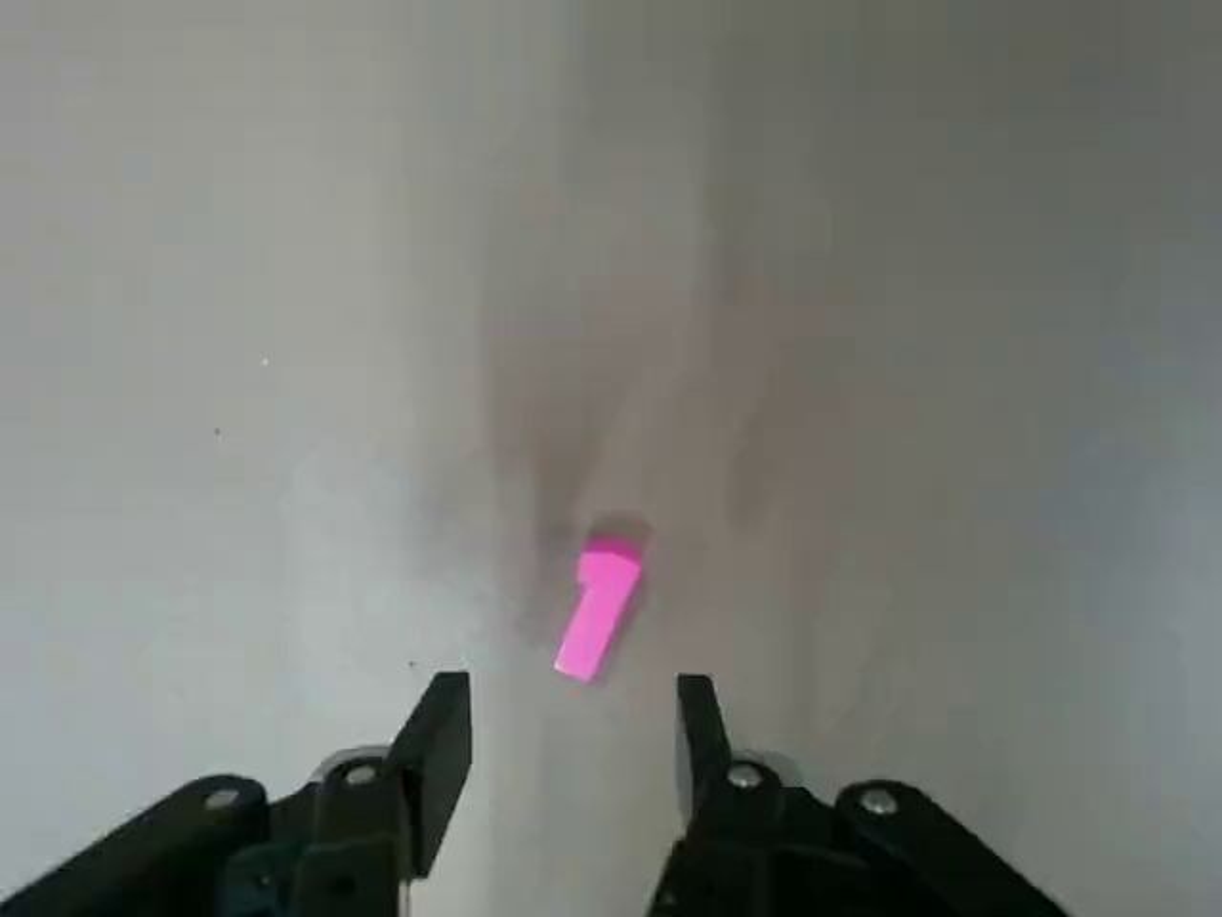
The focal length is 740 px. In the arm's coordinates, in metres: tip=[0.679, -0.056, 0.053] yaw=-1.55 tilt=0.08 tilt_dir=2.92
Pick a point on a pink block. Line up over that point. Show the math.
Pink block: at (608, 568)
Spot straight below the gripper: (588, 628)
Offset right in the image: about 0.005 m
Offset up in the image: about 0.017 m
Image right, in the arm's axes = (cos(yaw), sin(yaw)) = (cos(-1.55), sin(-1.55)) = (0.021, -1.000)
Image up, in the arm's axes = (-sin(yaw), cos(yaw)) = (1.000, 0.021)
Move = offset right * image right + offset up * image up = 0.005 * (0.021, -1.000) + 0.017 * (1.000, 0.021) = (0.017, -0.005) m
Target = tip + move = (0.679, -0.056) + (0.017, -0.005) = (0.696, -0.061) m
Distance to move = sqrt(0.017^2 + (-0.005)^2) = 0.018 m
Lined up before the move (within 0.02 m)? 0.018 < 0.02, so yes
